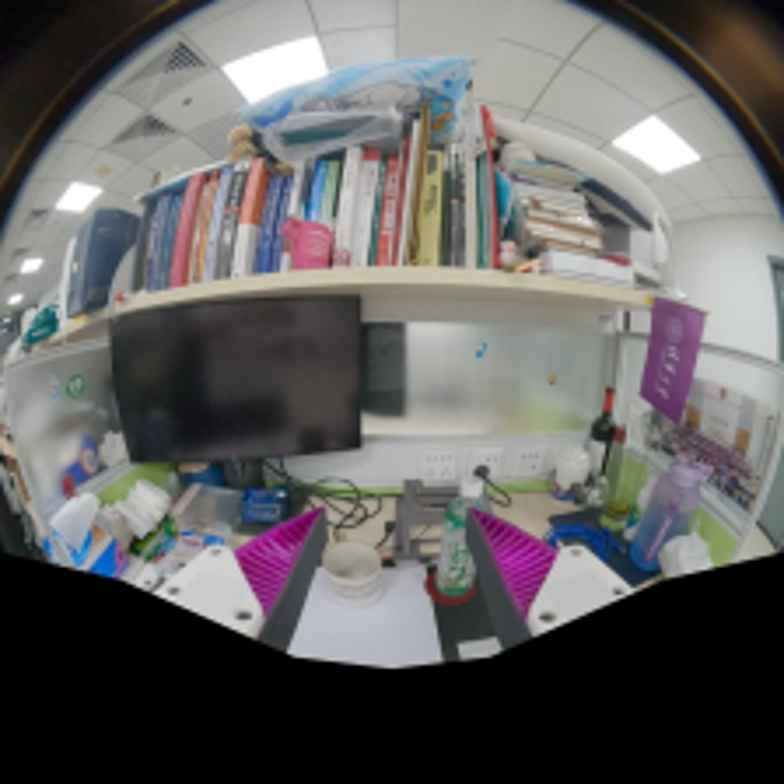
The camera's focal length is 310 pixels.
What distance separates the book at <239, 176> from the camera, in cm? About 40.9cm from the camera.
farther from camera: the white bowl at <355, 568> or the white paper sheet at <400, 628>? The white bowl is further.
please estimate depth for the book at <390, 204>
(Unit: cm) About 42.3cm from the camera.
